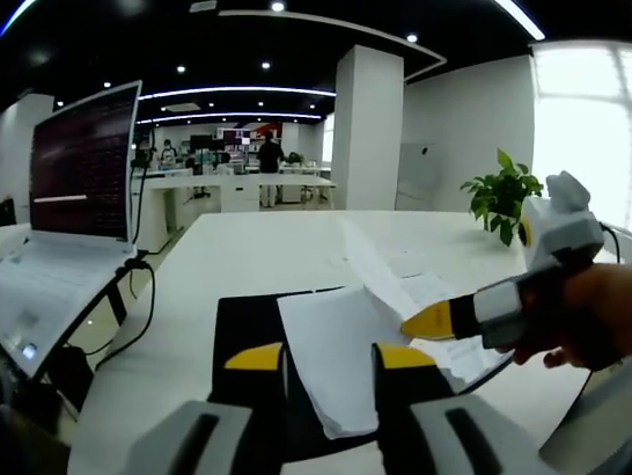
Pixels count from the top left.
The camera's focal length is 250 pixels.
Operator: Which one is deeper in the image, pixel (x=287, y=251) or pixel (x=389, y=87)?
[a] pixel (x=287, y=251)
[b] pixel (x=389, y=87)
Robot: [b]
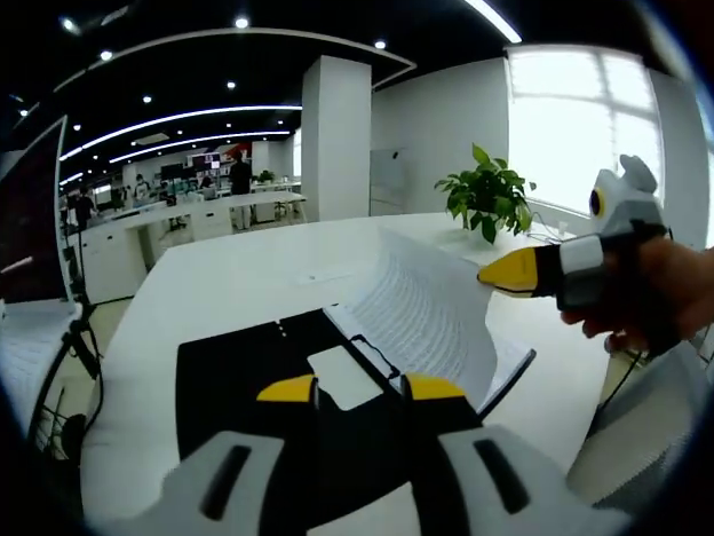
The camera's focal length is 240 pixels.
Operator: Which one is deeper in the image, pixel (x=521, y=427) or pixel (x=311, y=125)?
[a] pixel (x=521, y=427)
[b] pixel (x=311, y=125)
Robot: [b]
